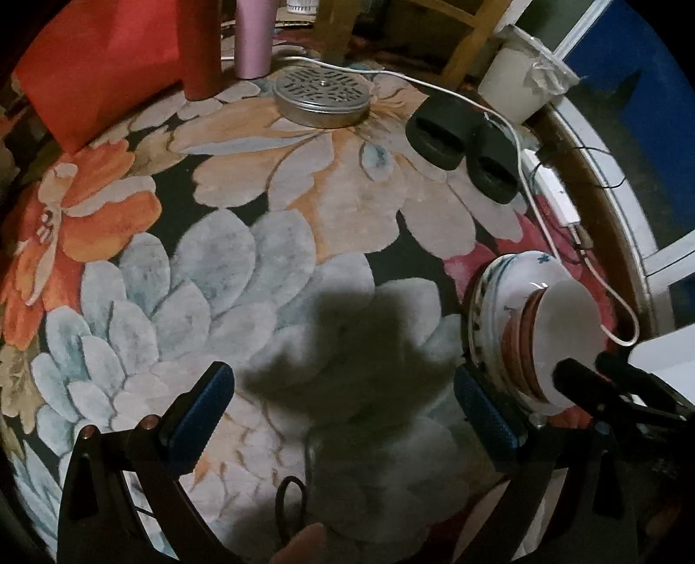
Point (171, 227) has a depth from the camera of 222 millimetres.
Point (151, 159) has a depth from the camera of 239 millimetres.
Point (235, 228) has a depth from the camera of 238 millimetres.
